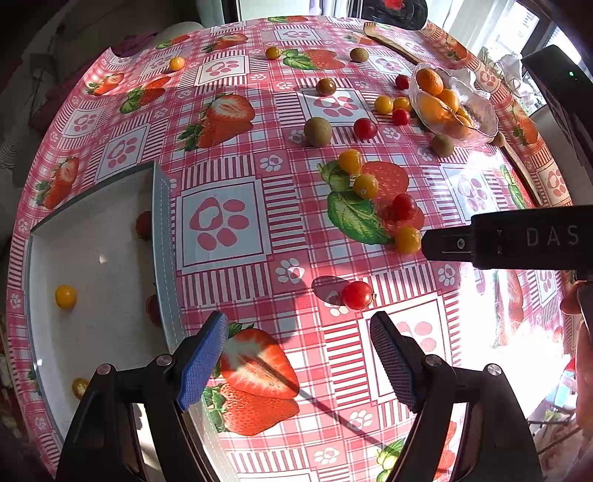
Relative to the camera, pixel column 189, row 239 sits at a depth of 0.166 m.
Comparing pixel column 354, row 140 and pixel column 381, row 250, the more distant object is pixel column 354, row 140.
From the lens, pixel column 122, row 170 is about 0.184 m away.
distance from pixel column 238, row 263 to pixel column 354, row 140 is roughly 0.155 m
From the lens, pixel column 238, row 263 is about 0.163 m away.
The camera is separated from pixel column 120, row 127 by 0.204 m.
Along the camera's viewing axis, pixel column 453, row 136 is 0.180 m out.
